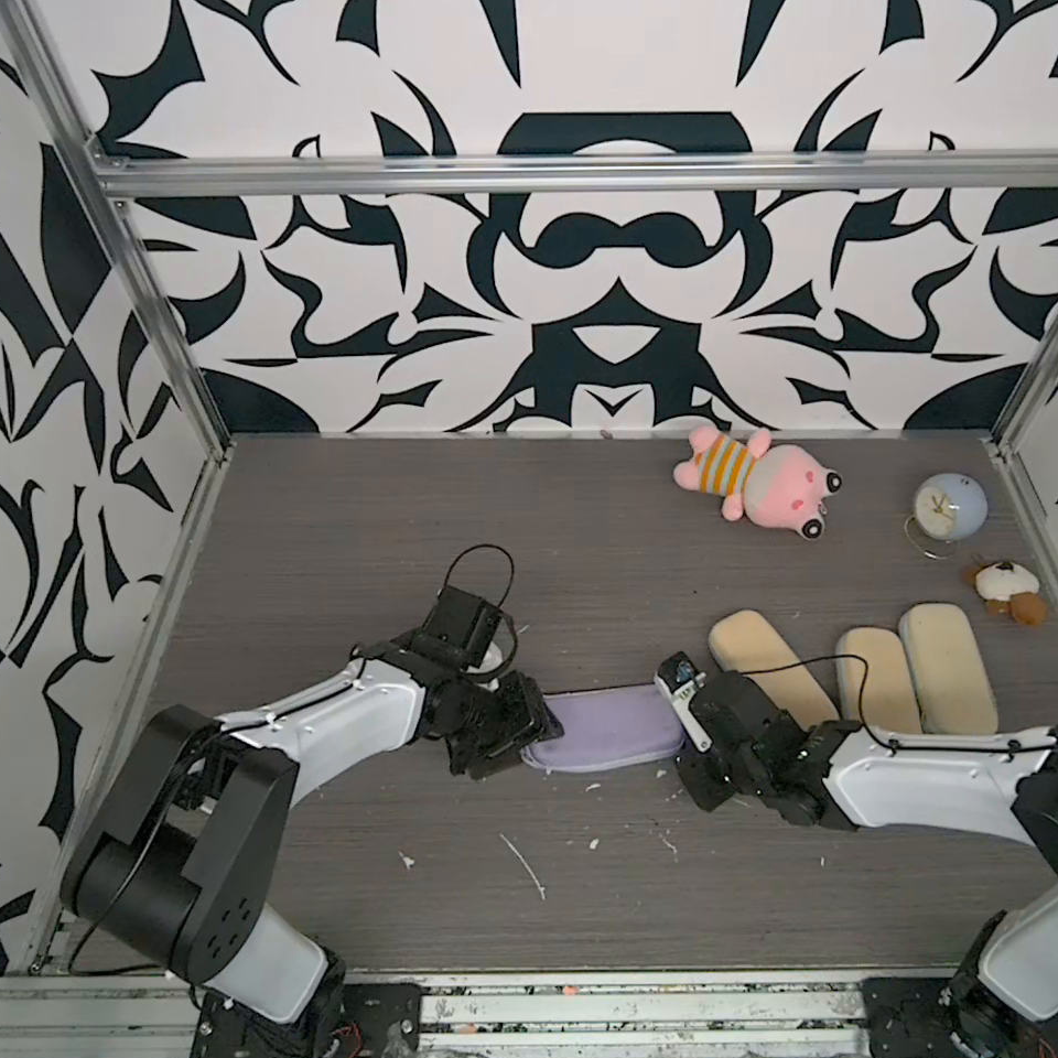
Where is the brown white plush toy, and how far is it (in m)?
(1006, 589), 1.035 m
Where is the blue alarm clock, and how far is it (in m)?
(951, 506), 1.045 m
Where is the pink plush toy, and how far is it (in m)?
(784, 486), 1.091 m
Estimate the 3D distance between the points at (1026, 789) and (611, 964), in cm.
46.5
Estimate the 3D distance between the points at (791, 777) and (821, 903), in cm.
25.6
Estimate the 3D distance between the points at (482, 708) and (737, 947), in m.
0.339
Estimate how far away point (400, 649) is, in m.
0.698
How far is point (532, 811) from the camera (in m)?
0.886
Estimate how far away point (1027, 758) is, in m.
0.509
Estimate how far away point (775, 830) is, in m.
0.870
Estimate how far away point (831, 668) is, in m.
0.961
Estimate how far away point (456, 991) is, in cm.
78.1
